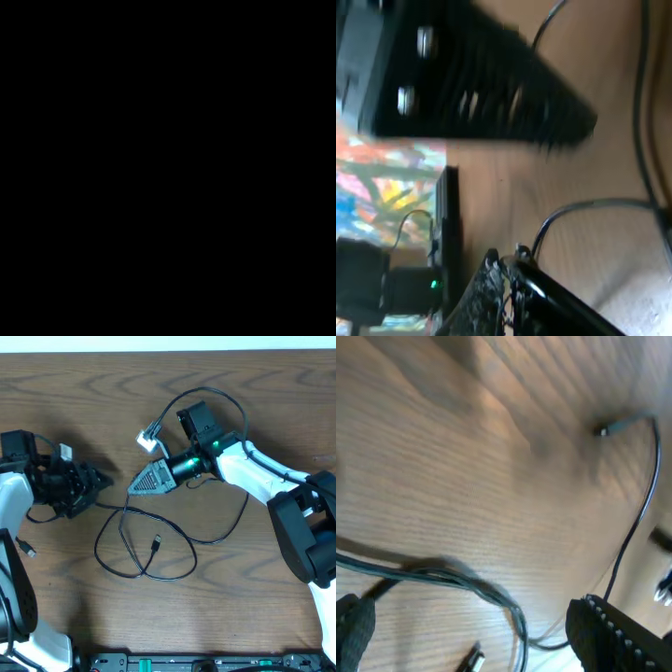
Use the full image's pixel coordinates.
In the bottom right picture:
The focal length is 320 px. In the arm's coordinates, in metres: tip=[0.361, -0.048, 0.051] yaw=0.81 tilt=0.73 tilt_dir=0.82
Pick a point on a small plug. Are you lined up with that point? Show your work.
Small plug: pixel (601, 428)
Going straight down, the gripper lands at: (374, 531)
Error right in the picture ≈ 0.180 m
Error up in the picture ≈ 0.020 m
Picture right, in the arm's axes = (cos(yaw), sin(yaw)) = (cos(0.81), sin(0.81)) = (0.689, 0.724)
Picture up, in the arm's axes = (-sin(yaw), cos(yaw)) = (-0.724, 0.689)
Move = error right × picture right + error up × picture up = 0.180 × (0.689, 0.724) + 0.020 × (-0.724, 0.689) = (0.110, 0.144) m
Goal = tip + move = (0.361, -0.048) + (0.110, 0.144) = (0.471, 0.096) m
Length of the move = √(0.110² + 0.144²) = 0.181 m
Lined up (within 0.02 m)? 0.181 ≥ 0.02, so no
